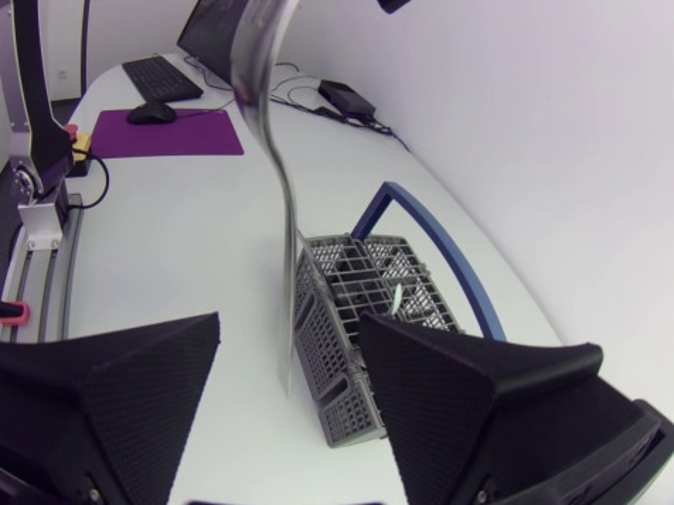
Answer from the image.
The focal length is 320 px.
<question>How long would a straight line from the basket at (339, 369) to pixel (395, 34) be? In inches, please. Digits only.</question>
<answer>44.0</answer>
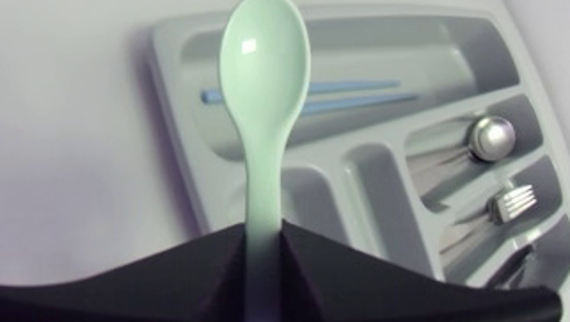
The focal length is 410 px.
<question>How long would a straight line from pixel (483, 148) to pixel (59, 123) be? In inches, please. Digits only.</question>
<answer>13.8</answer>
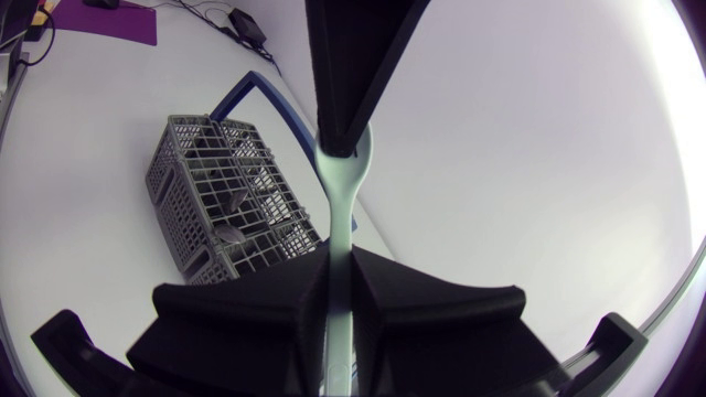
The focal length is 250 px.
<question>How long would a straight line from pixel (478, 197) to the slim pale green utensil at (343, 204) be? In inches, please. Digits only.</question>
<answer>26.7</answer>
